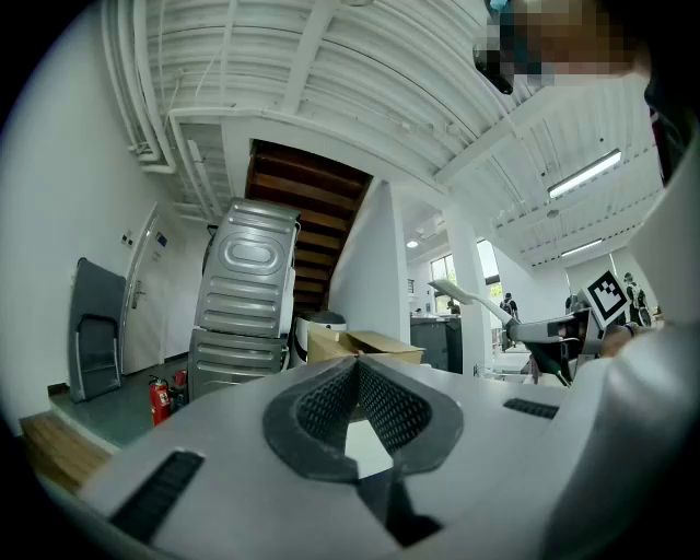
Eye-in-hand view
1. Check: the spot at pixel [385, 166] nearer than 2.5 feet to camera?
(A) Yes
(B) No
(B)
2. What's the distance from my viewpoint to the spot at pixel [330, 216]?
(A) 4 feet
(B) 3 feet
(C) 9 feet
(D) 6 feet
(D)
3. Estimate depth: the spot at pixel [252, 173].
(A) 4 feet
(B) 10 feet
(A)
